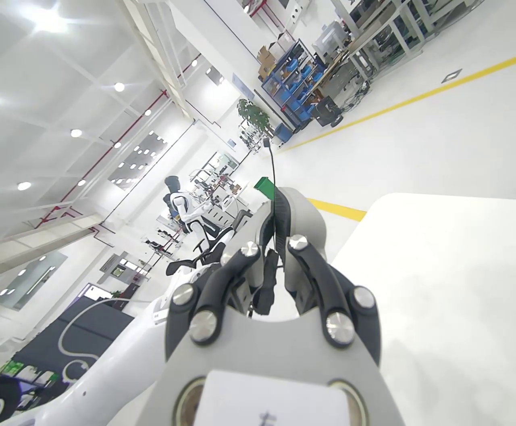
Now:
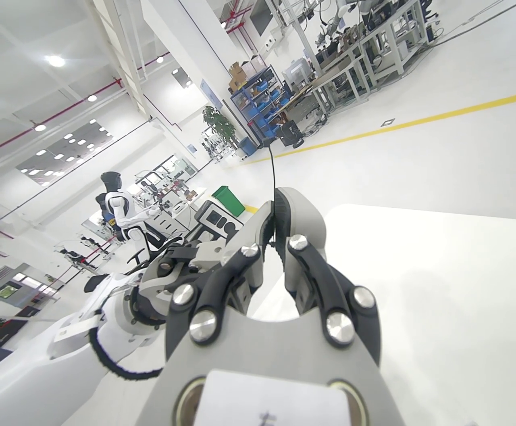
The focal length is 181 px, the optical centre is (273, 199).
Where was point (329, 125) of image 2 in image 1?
[372, 93]
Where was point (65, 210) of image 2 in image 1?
[144, 209]
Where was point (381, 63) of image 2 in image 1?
[438, 0]
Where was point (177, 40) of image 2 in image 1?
[207, 40]
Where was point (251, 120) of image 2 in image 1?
[284, 104]
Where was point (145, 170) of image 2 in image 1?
[196, 169]
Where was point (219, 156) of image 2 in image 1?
[256, 146]
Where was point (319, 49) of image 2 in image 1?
[354, 5]
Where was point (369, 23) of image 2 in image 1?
out of view
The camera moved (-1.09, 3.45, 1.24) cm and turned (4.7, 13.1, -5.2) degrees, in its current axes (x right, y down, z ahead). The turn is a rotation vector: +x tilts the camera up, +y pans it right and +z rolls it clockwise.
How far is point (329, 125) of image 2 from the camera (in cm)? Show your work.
Match in image 1: (372, 93)
Lens distortion: small
Corrected for the turn = (372, 93) rotated by (-4.7, -13.1, 5.2) degrees = (328, 127)
Disparity in y = 127 - 125 = 2 px, too small to triangulate
Depth: about 329.9 cm
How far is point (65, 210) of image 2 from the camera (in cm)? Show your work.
Match in image 1: (144, 209)
Lens distortion: small
Corrected for the turn = (144, 209) rotated by (-4.7, -13.1, 5.2) degrees = (65, 211)
Disparity in y = 211 - 210 = 1 px, too small to triangulate
Depth: about 533.1 cm
